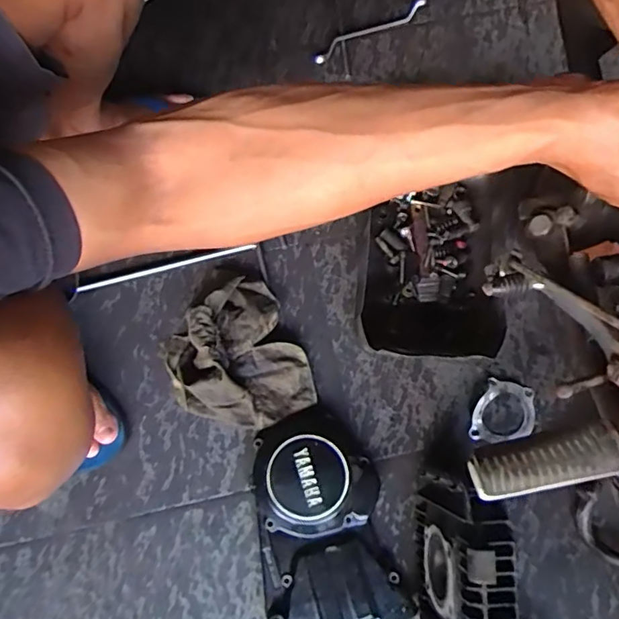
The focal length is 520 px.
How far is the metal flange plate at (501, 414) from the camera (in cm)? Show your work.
Edges: (471, 413), (535, 412)
True size ~ 8.1 cm
Size in pixels = sqrt((535 - 471)**2 + (413 - 412)**2) = 64 px
Distance from the camera = focal length * true size / size in pixels = 520 * 8.1 / 64 = 65.8 cm
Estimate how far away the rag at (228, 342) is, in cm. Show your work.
Edges: (209, 293), (274, 424)
True size ~ 18.1 cm
Size in pixels = sqrt((274 - 209)**2 + (424 - 293)**2) = 146 px
Distance from the camera = focal length * true size / size in pixels = 520 * 18.1 / 146 = 64.5 cm
